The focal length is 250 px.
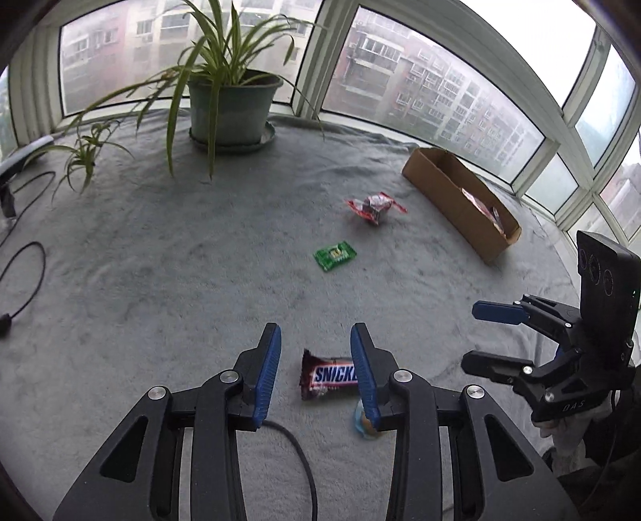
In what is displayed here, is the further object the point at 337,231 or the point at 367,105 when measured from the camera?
the point at 367,105

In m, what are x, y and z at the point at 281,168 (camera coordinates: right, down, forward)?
(-0.050, -0.143, 0.341)

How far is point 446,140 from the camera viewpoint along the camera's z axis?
1.906ft

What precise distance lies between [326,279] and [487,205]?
0.453 meters

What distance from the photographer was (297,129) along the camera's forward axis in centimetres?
43.7

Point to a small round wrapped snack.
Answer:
(362, 425)

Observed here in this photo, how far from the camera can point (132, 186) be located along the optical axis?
0.813ft

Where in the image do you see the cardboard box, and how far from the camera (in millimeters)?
[452, 200], 373 millimeters

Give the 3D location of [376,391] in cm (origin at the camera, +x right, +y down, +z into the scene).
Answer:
(2.1, 4.3, 7.4)

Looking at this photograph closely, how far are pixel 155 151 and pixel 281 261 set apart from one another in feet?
0.939

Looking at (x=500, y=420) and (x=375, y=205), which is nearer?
(x=500, y=420)

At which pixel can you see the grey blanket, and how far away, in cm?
[200,281], 21.0 cm

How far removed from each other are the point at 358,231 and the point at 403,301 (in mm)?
104

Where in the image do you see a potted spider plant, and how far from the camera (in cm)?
(230, 100), 25.6 cm

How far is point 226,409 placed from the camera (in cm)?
6.5

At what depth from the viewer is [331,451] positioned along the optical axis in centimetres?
15.4

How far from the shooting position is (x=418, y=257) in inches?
12.20

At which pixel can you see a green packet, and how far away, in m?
(335, 255), 0.265 m

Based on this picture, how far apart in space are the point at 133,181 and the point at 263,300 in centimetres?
24.9

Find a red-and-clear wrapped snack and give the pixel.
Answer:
(375, 205)

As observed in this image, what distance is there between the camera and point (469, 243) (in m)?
0.377

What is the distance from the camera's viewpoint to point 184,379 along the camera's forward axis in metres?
0.157

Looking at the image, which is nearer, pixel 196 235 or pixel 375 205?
pixel 196 235
